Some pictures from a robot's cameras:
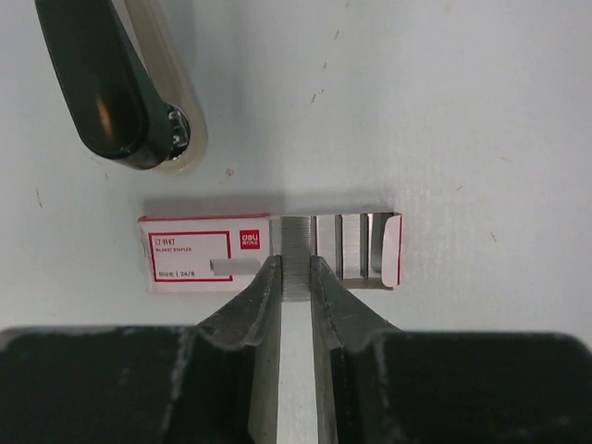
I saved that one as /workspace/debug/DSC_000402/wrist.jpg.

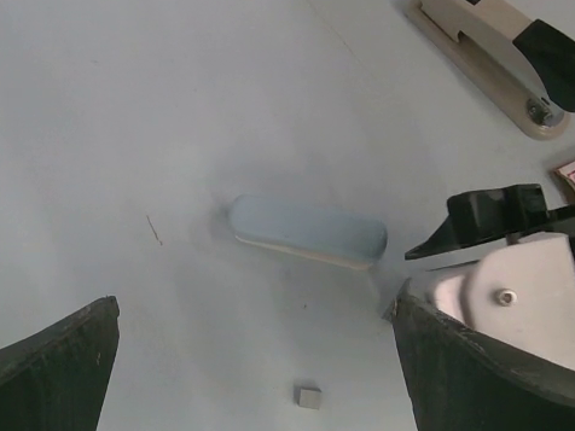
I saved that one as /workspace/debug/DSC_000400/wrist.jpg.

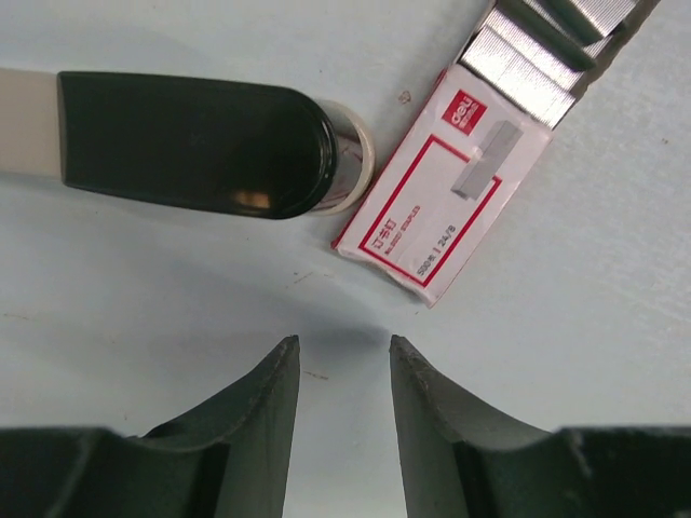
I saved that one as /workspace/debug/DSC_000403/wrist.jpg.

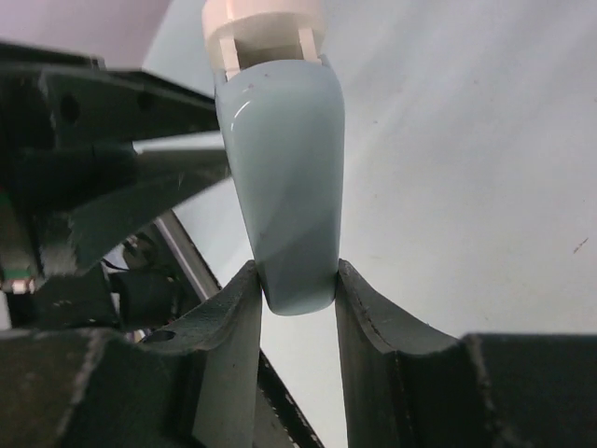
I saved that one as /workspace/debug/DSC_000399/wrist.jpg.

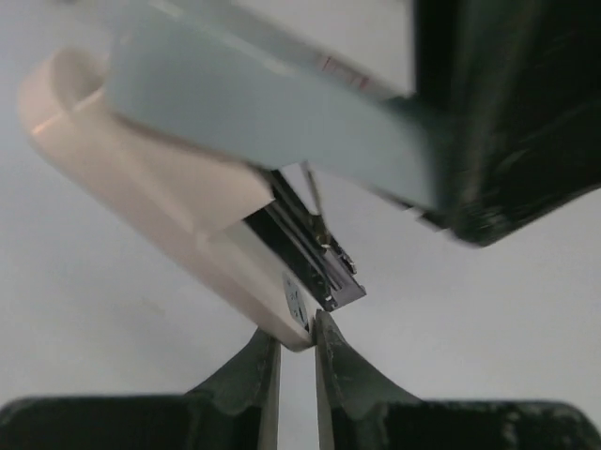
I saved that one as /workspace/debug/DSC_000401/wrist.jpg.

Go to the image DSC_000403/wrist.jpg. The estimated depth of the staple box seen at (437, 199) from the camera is 13.1 centimetres.
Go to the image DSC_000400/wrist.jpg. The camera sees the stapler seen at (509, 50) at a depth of 35.3 centimetres.
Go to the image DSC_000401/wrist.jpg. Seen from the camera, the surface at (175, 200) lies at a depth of 8.2 centimetres.
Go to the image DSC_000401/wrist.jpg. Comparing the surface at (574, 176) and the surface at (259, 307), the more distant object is the surface at (259, 307).
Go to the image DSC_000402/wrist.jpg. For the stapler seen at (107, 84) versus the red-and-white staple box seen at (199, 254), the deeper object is the red-and-white staple box.
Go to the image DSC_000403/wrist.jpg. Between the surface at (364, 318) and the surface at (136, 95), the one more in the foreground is the surface at (136, 95).
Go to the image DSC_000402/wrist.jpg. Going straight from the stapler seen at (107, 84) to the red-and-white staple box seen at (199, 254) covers 8.7 centimetres.
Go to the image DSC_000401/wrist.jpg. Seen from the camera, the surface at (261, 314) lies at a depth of 10.2 centimetres.
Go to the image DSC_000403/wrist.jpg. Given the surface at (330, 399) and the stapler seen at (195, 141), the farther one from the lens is the surface at (330, 399).
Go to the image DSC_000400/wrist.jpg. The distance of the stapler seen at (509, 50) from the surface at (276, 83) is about 17.0 centimetres.
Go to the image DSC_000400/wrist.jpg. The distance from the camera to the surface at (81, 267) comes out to 33.9 centimetres.
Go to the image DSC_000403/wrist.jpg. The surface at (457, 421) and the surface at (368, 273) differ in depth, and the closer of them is the surface at (457, 421).
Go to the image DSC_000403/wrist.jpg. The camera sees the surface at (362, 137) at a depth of 13.1 centimetres.
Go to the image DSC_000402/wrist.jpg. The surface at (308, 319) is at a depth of 19.9 centimetres.
